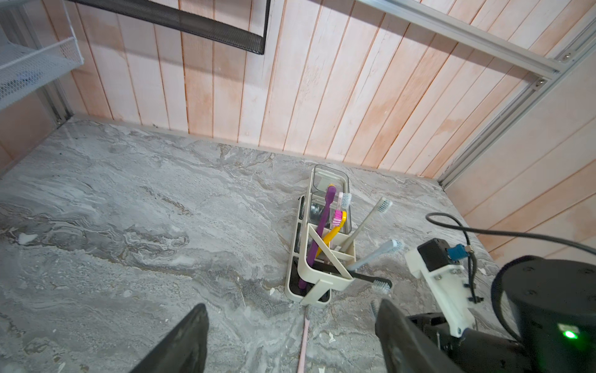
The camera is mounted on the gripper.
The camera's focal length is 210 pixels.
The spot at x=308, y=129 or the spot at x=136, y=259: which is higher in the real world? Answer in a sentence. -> The spot at x=308, y=129 is higher.
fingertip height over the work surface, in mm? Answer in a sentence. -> I'd estimate 267 mm.
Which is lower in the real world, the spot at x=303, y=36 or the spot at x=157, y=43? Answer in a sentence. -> It's the spot at x=157, y=43.
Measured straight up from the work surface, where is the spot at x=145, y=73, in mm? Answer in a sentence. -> It's 113 mm up.
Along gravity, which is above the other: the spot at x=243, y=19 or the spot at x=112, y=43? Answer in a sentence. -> It's the spot at x=243, y=19.
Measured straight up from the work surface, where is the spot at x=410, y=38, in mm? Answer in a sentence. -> It's 323 mm up.
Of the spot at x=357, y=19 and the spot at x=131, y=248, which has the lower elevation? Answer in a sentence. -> It's the spot at x=131, y=248.
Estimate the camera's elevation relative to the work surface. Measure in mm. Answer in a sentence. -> It's 367 mm up.
